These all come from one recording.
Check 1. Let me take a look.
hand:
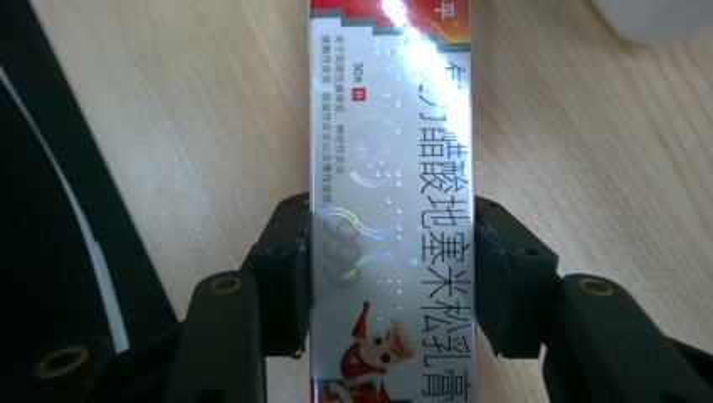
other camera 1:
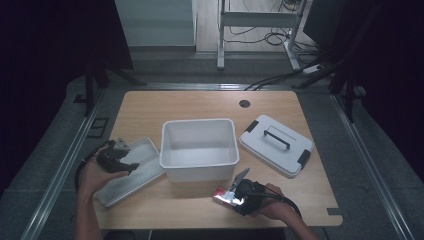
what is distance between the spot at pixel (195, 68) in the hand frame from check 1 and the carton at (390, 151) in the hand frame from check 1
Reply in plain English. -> I'd say 79 mm.
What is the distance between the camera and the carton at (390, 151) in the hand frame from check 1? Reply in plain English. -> 76 mm, roughly.
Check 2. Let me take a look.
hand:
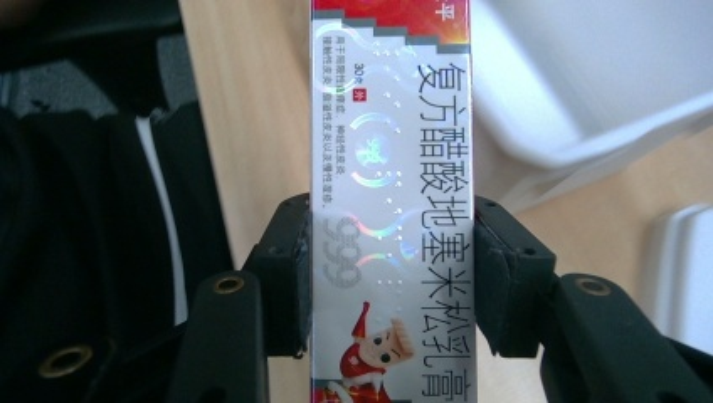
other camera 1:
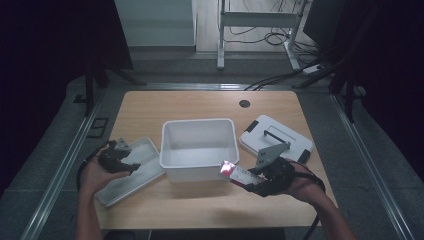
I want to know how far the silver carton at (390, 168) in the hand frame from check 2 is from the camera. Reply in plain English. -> I'd say 90 mm.
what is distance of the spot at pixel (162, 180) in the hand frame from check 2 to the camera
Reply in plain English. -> It's 351 mm away.
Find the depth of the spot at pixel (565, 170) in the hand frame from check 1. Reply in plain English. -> I'd estimate 112 mm.
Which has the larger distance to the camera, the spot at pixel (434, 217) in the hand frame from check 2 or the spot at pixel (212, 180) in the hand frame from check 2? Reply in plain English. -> The spot at pixel (212, 180) in the hand frame from check 2 is deeper.
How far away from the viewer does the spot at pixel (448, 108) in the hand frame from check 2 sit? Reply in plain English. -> Looks like 90 mm.
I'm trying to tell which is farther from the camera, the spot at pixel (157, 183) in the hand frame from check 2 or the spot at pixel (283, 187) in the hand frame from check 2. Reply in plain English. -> The spot at pixel (157, 183) in the hand frame from check 2 is the more distant one.
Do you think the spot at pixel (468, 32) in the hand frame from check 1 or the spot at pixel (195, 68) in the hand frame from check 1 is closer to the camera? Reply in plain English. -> Going with the spot at pixel (468, 32) in the hand frame from check 1.
